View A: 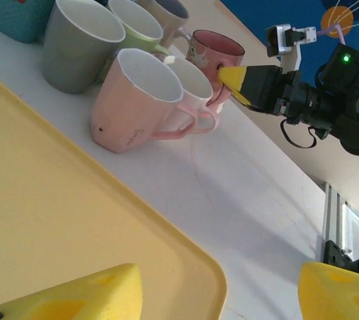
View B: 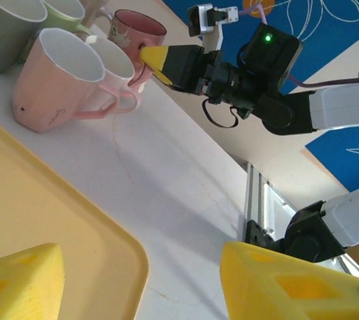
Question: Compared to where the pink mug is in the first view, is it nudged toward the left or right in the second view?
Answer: Left

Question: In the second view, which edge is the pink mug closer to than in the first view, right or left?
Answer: Left

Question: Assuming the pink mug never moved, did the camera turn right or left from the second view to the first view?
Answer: Left

